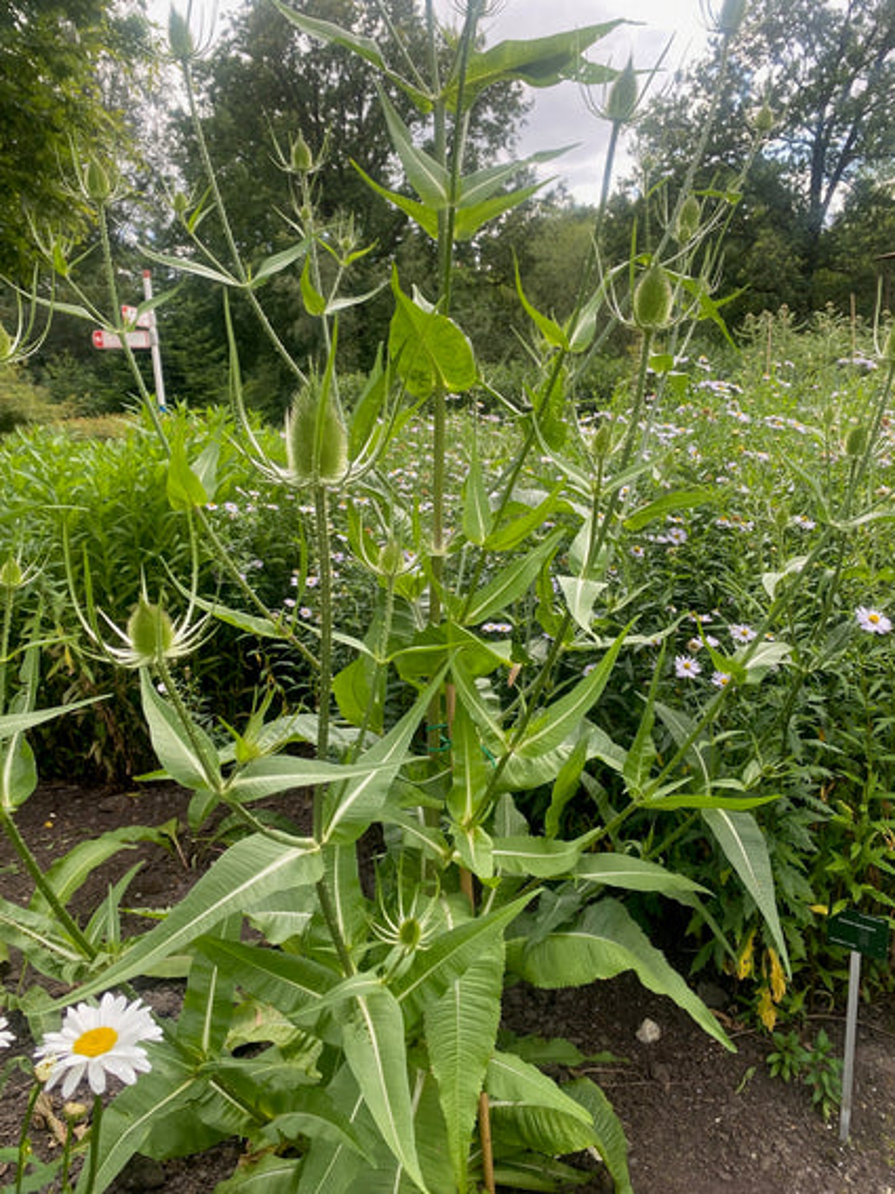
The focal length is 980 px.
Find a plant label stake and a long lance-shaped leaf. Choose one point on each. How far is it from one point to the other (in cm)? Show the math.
Plant label stake: pixel (858, 944), depth ≈ 121.7 cm
Long lance-shaped leaf: pixel (215, 904), depth ≈ 68.0 cm
Gap across the image ≈ 70.8 cm
Depth gap = 121.7 − 68.0 = 53.7 cm
Straight-line distance = √(gap across the image² + depth gap²) = √(70.8² + 53.7²) = 88.9 cm
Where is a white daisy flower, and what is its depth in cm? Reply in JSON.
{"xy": [100, 1045], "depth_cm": 76.9}
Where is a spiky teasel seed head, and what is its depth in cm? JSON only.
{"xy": [316, 439], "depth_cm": 61.1}
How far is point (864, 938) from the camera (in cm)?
121.1
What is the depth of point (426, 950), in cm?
84.3
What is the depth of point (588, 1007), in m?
1.530
